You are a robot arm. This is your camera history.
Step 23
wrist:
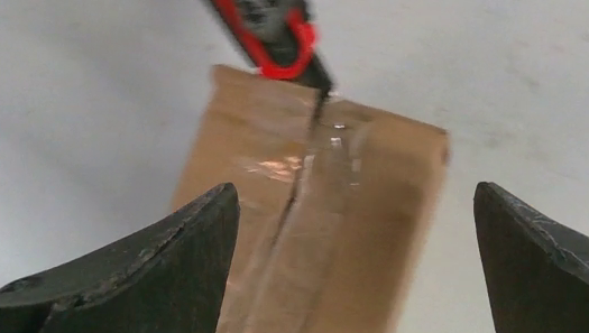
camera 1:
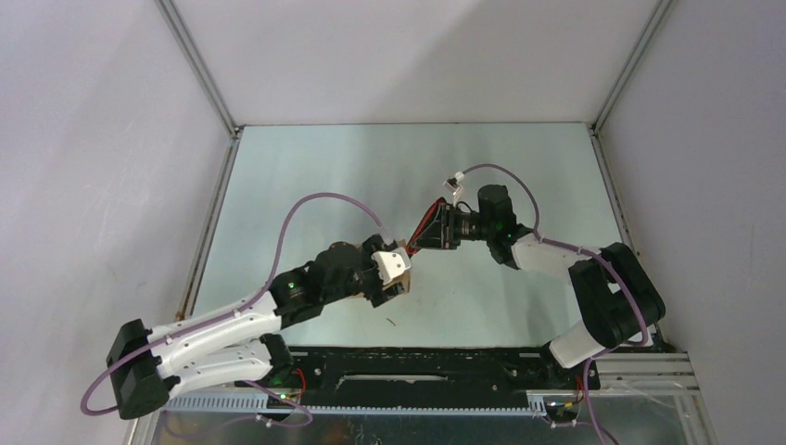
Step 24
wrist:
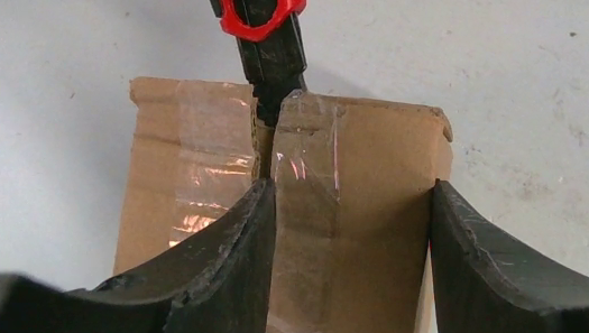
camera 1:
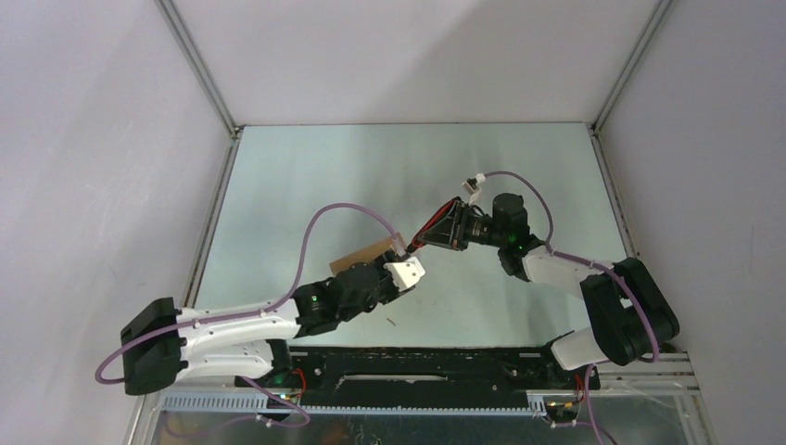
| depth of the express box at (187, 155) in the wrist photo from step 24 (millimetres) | 161 |
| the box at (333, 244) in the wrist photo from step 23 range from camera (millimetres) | 183 |
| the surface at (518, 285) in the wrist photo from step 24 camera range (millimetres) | 69 |
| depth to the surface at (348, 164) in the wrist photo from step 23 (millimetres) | 183 |
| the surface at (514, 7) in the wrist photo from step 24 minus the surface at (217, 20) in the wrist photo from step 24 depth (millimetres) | -111 |
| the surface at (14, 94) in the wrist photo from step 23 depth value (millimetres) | 438 |
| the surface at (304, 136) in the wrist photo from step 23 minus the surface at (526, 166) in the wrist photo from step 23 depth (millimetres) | -75 |
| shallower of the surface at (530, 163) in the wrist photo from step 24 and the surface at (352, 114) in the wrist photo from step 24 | surface at (352, 114) in the wrist photo from step 24 |
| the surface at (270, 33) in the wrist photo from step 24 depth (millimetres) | 145 |
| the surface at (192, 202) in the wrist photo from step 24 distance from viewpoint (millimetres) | 159 |
